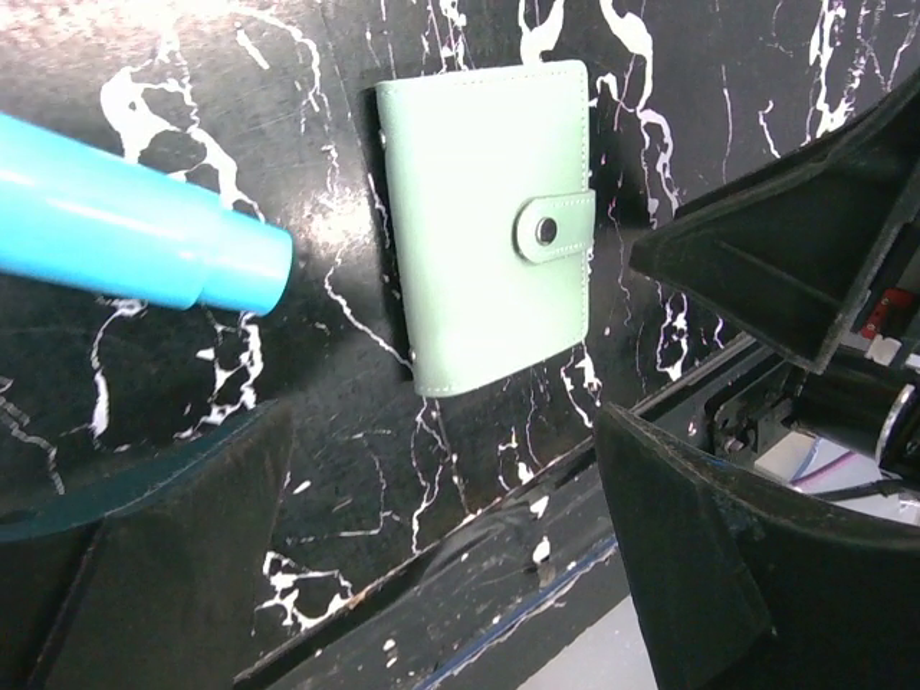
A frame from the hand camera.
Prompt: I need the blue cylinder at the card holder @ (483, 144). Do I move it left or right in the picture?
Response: right

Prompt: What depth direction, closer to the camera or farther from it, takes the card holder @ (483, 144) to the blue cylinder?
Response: closer

